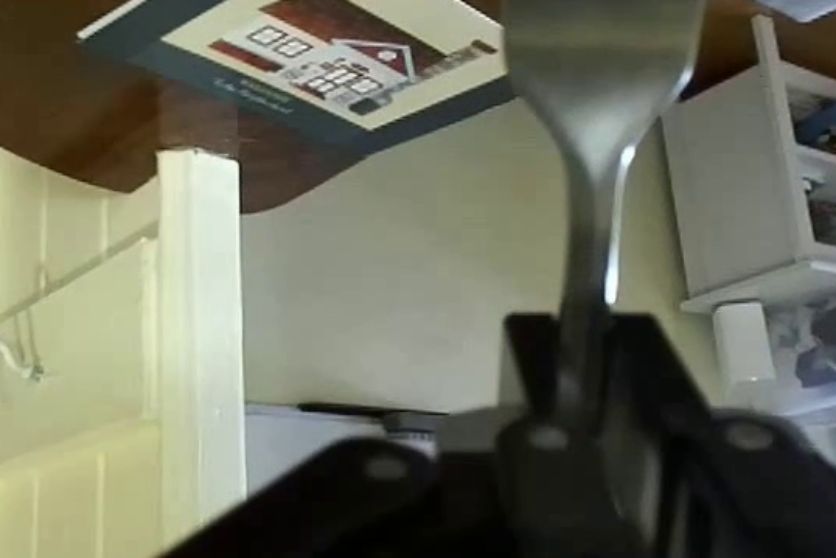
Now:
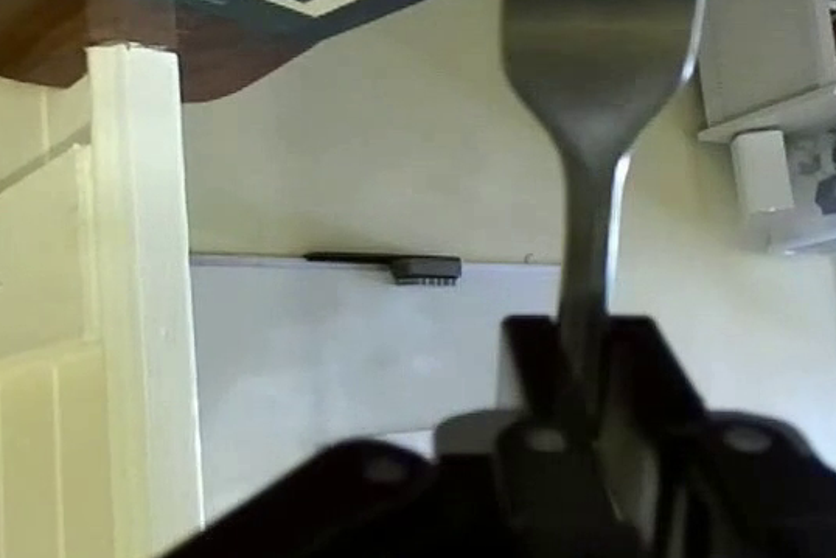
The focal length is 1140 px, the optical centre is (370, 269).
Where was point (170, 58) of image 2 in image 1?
[231, 165]
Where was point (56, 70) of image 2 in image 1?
[126, 173]
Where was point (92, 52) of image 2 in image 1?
[162, 155]
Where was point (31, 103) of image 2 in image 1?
[91, 209]
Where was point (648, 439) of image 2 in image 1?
on the gripper
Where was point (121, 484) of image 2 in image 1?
out of view
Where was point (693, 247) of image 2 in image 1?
hidden
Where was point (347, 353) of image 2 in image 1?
hidden
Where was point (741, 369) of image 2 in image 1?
hidden
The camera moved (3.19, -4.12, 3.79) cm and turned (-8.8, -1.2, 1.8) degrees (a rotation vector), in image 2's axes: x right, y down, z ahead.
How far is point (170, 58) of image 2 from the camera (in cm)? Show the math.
In image 1: (231, 165)
Lens distortion: small
With the camera's turn undone = (231, 165) rotated by (8.8, 1.2, -1.8) degrees = (246, -11)
Disparity in x = 246 − 170 = 76 px
Pixels from centre = 246 − 370 = -124 px
Depth = (focal length × move right − pixels from centre × move ahead) / disparity = (1140 × 3.19 − (-124) × 3.79) / 76 = (3636.6 − (-469.96)) / 76 = 4106.56 / 76 = 54.0 cm
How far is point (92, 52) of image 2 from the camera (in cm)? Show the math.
In image 1: (162, 155)
Lens distortion: small
With the camera's turn undone = (162, 155) rotated by (8.8, 1.2, -1.8) degrees = (175, -19)
Disparity in x = 175 − 92 = 83 px
Pixels from centre = 175 − 370 = -195 px
Depth = (focal length × move right − pixels from centre × move ahead) / disparity = (1140 × 3.19 − (-195) × 3.79) / 83 = (3636.6 − (-739.05)) / 83 = 4375.65 / 83 = 52.7 cm
